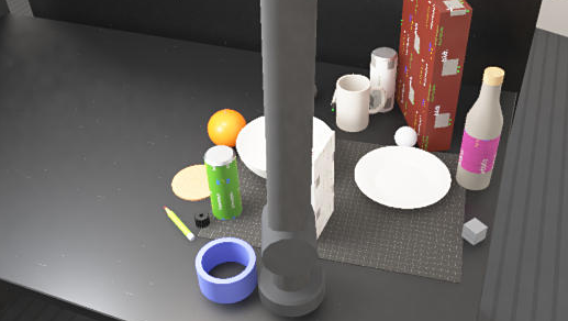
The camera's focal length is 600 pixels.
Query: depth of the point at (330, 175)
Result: 101 cm
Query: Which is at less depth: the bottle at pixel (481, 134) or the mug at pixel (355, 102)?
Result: the bottle
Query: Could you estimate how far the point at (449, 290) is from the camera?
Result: 94 cm
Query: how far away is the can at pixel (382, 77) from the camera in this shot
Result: 124 cm
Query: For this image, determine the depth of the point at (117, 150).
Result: 125 cm
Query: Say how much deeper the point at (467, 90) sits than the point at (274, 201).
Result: 56 cm
